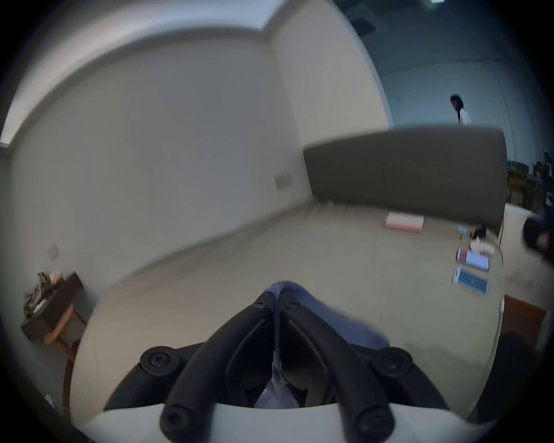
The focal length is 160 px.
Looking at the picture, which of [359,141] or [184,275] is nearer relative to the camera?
[184,275]

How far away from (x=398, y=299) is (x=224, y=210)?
1.152 m

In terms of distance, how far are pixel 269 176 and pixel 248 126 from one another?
44.5 centimetres

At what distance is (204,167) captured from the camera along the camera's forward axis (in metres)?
1.047

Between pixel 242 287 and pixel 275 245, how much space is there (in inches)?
12.34

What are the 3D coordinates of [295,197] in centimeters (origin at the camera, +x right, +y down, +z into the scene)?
(16.2, -22.5, 147.4)

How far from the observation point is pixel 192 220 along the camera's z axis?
106.8 centimetres

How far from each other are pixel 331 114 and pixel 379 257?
102.5 cm

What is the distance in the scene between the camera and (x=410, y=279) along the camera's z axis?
0.386 m

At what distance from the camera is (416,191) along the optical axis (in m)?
0.671

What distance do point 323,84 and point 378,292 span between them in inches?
51.72

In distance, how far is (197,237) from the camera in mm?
1109

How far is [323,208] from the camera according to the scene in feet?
3.808

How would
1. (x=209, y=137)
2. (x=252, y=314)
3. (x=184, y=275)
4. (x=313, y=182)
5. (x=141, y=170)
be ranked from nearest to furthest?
(x=252, y=314) → (x=184, y=275) → (x=141, y=170) → (x=209, y=137) → (x=313, y=182)

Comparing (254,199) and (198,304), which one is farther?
(254,199)

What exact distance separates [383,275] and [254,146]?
119.9 cm

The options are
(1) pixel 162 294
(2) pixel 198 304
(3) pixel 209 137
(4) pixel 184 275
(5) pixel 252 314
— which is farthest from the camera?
(3) pixel 209 137

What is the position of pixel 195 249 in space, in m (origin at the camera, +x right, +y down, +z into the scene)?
(-0.553, 0.186, 1.010)

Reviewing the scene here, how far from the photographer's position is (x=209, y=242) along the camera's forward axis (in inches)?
42.49

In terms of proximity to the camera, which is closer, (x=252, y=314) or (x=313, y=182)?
(x=252, y=314)

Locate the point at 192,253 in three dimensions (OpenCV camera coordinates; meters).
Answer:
(-0.558, 0.205, 0.970)

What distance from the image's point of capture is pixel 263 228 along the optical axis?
1097mm

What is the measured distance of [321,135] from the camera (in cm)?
116.1
